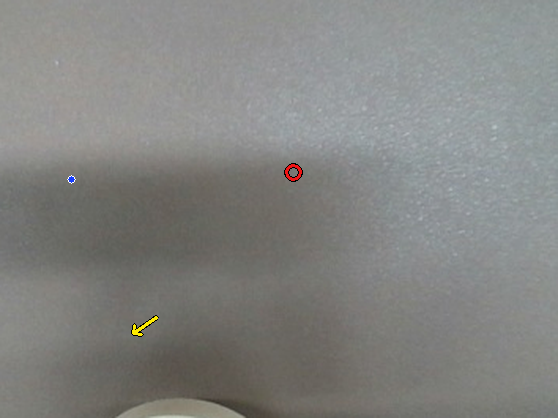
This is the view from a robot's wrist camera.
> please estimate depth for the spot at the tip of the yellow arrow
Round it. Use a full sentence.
The z-distance from the camera to the spot at the tip of the yellow arrow is 16 centimeters.
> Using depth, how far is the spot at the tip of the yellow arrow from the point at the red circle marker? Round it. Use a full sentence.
The vector from the spot at the tip of the yellow arrow to the point at the red circle marker has a length of 6 centimeters.
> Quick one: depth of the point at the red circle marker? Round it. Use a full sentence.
Looking through the camera, the point at the red circle marker is about 16 centimeters away.
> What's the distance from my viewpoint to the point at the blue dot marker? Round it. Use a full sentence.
From the viewpoint of this photo, the point at the blue dot marker is 16 centimeters away.
